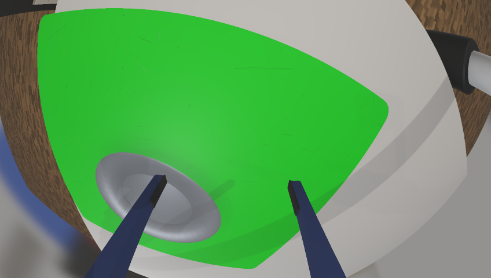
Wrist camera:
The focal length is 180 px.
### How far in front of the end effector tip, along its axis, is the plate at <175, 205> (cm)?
~5.6 cm

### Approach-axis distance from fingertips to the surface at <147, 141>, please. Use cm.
~5.3 cm

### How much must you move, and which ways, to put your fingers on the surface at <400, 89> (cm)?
right 17.9 cm, then up 6.7 cm, then forward 4.9 cm

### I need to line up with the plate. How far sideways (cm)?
left 7.8 cm

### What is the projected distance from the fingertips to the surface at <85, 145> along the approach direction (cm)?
~5.3 cm

